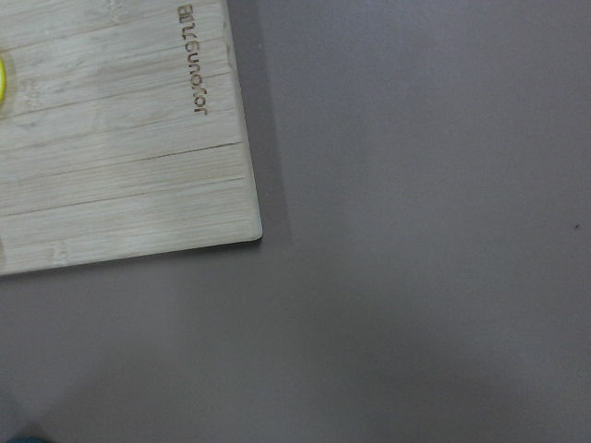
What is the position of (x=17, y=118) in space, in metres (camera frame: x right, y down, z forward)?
(-0.194, -0.071, 0.296)

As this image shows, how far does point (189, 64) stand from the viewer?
27.5 centimetres

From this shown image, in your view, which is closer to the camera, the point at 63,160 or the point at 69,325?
the point at 63,160

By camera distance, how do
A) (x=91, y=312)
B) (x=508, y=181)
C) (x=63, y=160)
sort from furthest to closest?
(x=91, y=312), (x=63, y=160), (x=508, y=181)

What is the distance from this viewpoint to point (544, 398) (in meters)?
0.277

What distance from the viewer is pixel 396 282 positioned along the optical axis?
28.5 cm

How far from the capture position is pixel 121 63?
282 millimetres

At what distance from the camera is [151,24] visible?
27.7cm

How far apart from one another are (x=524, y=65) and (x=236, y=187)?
195 mm

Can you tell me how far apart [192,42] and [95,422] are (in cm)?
28.8

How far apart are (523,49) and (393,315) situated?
0.186 metres

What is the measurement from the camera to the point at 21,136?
11.67 inches

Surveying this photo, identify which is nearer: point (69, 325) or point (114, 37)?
point (114, 37)

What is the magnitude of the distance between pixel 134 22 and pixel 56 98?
7.5 centimetres

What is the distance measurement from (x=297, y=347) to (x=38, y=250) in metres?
0.196

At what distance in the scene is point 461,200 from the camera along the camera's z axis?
0.275 meters

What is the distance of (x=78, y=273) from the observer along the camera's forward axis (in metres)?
0.318

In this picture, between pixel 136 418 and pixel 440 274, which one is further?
pixel 136 418

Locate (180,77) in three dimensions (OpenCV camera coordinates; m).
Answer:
(-0.075, -0.092, 0.276)

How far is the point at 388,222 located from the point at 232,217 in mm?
103

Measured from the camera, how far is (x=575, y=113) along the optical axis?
26.1 cm

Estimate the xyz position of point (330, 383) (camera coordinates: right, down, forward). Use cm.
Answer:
(2.3, 11.4, 29.7)

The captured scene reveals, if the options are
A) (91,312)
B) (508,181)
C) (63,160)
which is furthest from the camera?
(91,312)
